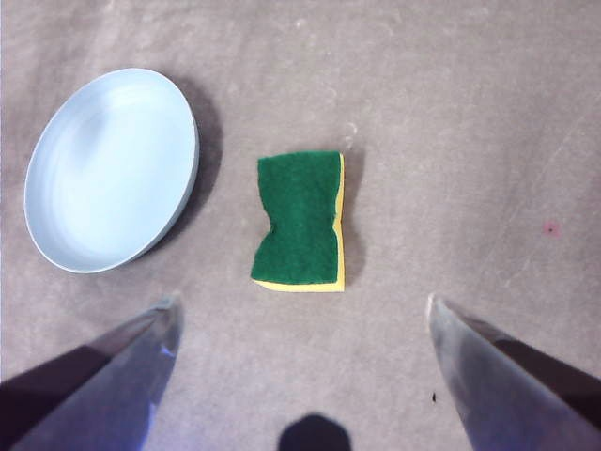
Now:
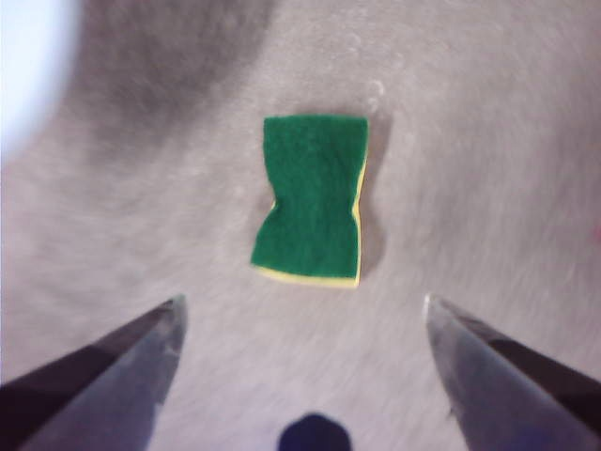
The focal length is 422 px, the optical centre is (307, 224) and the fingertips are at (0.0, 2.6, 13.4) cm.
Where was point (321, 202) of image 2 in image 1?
[305, 221]
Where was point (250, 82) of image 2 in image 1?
[249, 134]
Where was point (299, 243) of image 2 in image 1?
[288, 257]
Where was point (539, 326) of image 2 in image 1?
[503, 313]
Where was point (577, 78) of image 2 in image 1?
[516, 104]
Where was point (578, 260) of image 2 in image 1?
[532, 252]
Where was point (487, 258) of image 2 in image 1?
[452, 259]
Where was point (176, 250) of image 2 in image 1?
[194, 276]
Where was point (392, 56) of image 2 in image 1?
[362, 102]
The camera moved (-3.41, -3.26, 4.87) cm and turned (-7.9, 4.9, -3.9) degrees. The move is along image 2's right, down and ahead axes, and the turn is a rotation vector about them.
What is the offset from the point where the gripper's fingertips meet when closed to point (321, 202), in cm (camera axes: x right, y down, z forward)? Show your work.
In image 1: (305, 221)
Lens distortion: small
With the camera's turn undone = (305, 221) rotated by (7.9, -4.9, 3.9) degrees = (271, 161)
Disparity in x = 271 - 321 = -50 px
Pixels from centre = 271 - 307 = -36 px
Depth = (focal length · move right - pixels from centre · move ahead) / disparity = (422 · (-3.41) - (-36) · 4.87) / (-50) = (-1439.02 - (-175.32)) / (-50) = -1263.7 / (-50) = 25.3 cm
Right of the camera = (x - centre x) · depth / focal length = (321 - 307) · 25.3 / 422 = 0.8 cm
Down from the camera = (y - centre y) · depth / focal length = (202 - 224) · 25.3 / 422 = -1.3 cm
From the fingertips = (right, down, depth) - fingertips = (0.8, -1.3, 25.3) - (0.0, 2.6, 13.4) = (0.8, -3.9, 11.9) cm
Would closing now pinch that exact spot? no
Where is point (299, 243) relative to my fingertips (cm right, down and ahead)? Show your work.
In image 1: (288, 257)
Lens distortion: small
With the camera's turn undone = (288, 257) rotated by (7.9, -4.9, 3.9) degrees = (251, 196)
Disparity in x = 251 - 299 = -48 px
Pixels from centre = 251 - 307 = -56 px
Depth = (focal length · move right - pixels from centre · move ahead) / disparity = (422 · (-3.41) - (-56) · 4.87) / (-48) = (-1439.02 - (-272.72)) / (-48) = -1166.3 / (-48) = 24.3 cm
Right of the camera = (x - centre x) · depth / focal length = (299 - 307) · 24.3 / 422 = -0.5 cm
Down from the camera = (y - centre y) · depth / focal length = (243 - 224) · 24.3 / 422 = 1.1 cm
From the fingertips = (right, down, depth) - fingertips = (-0.5, 1.1, 24.3) - (0.0, 2.6, 13.4) = (-0.5, -1.5, 10.9) cm
Would closing now pinch that exact spot? no
